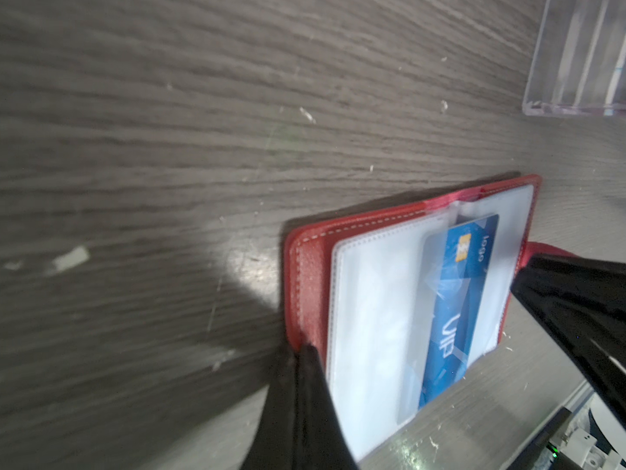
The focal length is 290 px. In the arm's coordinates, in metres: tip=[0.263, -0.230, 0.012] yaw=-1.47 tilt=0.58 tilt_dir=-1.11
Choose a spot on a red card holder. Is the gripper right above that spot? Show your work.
Red card holder: pixel (308, 243)
Going straight down, the gripper lands at: (282, 359)
Error right in the image ≈ 0.006 m
Error up in the image ≈ 0.041 m
Image right, in the arm's axes = (cos(yaw), sin(yaw)) = (cos(-1.47), sin(-1.47)) = (0.101, -0.995)
Image up, in the arm's axes = (-sin(yaw), cos(yaw)) = (0.995, 0.101)
Move = error right · image right + error up · image up = 0.006 · (0.101, -0.995) + 0.041 · (0.995, 0.101) = (0.041, -0.002) m
Target = tip + move = (0.263, -0.230) + (0.041, -0.002) = (0.304, -0.232) m
Distance to move = √(0.041² + (-0.002)²) = 0.041 m
Lined up (within 0.02 m)? 0.041 ≥ 0.02, so no
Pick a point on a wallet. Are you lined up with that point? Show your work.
Wallet: pixel (369, 265)
Going straight down, the gripper lands at: (282, 359)
Error right in the image ≈ 0.029 m
Error up in the image ≈ 0.028 m
Image right, in the arm's axes = (cos(yaw), sin(yaw)) = (cos(-1.47), sin(-1.47)) = (0.101, -0.995)
Image up, in the arm's axes = (-sin(yaw), cos(yaw)) = (0.995, 0.101)
Move = error right · image right + error up · image up = 0.029 · (0.101, -0.995) + 0.028 · (0.995, 0.101) = (0.031, -0.026) m
Target = tip + move = (0.263, -0.230) + (0.031, -0.026) = (0.294, -0.256) m
Distance to move = √(0.031² + (-0.026)²) = 0.040 m
Lined up (within 0.02 m)? 0.040 ≥ 0.02, so no
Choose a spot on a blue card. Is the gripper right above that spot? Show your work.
Blue card: pixel (470, 238)
Going straight down, the gripper lands at: (282, 359)
Error right in the image ≈ 0.088 m
Error up in the image ≈ 0.026 m
Image right, in the arm's axes = (cos(yaw), sin(yaw)) = (cos(-1.47), sin(-1.47)) = (0.101, -0.995)
Image up, in the arm's axes = (-sin(yaw), cos(yaw)) = (0.995, 0.101)
Move = error right · image right + error up · image up = 0.088 · (0.101, -0.995) + 0.026 · (0.995, 0.101) = (0.035, -0.085) m
Target = tip + move = (0.263, -0.230) + (0.035, -0.085) = (0.298, -0.315) m
Distance to move = √(0.035² + (-0.085)²) = 0.092 m
Lined up (within 0.02 m)? 0.092 ≥ 0.02, so no
